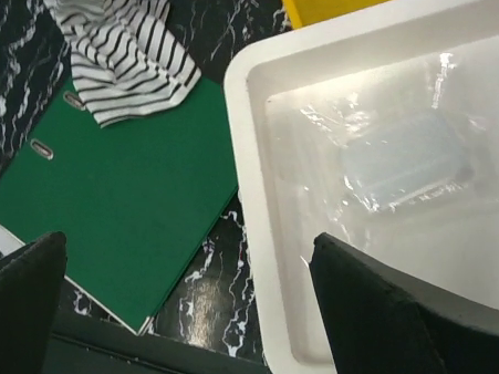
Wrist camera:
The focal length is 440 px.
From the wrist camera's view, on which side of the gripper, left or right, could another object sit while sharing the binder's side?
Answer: left
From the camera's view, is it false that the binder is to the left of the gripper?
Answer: no
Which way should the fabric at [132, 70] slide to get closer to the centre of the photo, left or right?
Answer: right
